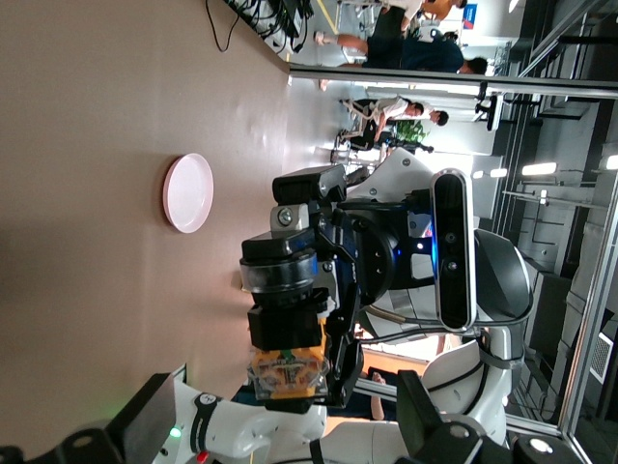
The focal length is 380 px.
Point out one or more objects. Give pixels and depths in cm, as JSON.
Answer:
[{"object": "orange switch", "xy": [290, 372], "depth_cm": 14.9}, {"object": "pink plate", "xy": [186, 192], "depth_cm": 86.4}]

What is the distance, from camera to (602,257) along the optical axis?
1.080 meters

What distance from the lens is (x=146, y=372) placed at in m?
0.830

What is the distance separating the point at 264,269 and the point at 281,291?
0.011m

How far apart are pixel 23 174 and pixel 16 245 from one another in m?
0.096

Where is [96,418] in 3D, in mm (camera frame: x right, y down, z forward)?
(-407, 343, 699)

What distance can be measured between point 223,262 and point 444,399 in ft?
2.687

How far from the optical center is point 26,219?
511 mm

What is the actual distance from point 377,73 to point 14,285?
1157mm

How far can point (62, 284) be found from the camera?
0.584m

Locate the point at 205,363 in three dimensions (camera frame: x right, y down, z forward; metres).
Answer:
(-0.316, 0.377, 1.103)

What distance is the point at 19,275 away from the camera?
513 millimetres

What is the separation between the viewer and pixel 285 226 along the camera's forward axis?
0.520 feet

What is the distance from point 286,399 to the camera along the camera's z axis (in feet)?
0.506

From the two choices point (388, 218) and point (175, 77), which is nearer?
point (388, 218)

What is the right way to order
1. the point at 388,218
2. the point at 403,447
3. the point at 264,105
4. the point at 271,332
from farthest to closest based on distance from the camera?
the point at 264,105 → the point at 403,447 → the point at 388,218 → the point at 271,332

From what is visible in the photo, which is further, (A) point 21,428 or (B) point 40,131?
(A) point 21,428

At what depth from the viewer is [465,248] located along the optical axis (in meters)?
0.235
